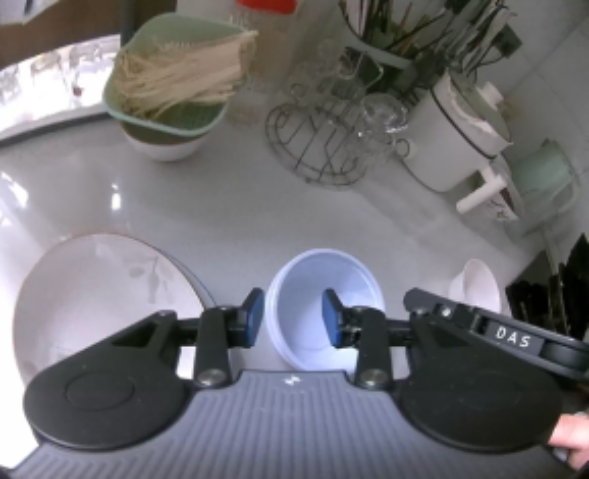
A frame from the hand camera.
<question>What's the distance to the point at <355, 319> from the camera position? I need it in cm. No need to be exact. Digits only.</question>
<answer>11</answer>
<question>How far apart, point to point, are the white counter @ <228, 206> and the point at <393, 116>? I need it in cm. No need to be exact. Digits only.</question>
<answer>22</answer>
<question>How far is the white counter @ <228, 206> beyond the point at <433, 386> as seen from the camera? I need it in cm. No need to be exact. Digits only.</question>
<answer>26</answer>
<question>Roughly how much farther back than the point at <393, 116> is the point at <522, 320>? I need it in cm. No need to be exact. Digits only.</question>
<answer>14</answer>
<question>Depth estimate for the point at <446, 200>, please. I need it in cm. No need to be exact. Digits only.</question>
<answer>48</answer>
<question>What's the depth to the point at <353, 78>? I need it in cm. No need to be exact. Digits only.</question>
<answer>31</answer>
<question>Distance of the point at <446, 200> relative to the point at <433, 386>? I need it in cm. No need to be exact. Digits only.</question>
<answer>51</answer>
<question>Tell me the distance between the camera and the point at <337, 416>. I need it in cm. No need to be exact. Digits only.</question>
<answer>5</answer>
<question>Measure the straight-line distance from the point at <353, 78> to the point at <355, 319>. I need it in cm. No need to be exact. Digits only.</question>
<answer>32</answer>
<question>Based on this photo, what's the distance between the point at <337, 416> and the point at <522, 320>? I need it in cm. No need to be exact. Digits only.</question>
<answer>64</answer>
